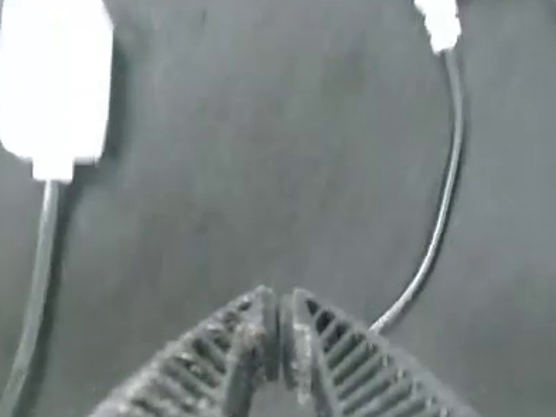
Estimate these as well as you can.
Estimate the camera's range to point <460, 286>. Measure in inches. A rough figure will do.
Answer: It's roughly 8 in from the lens.
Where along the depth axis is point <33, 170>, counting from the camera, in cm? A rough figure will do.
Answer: It's roughly 22 cm from the lens.
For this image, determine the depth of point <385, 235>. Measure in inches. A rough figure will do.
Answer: It's roughly 8 in from the lens.
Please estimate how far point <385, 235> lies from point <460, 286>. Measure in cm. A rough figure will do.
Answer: 3 cm or so.
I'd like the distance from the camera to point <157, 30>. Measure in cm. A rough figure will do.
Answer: 23 cm, roughly.
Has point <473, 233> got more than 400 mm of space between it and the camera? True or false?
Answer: False.
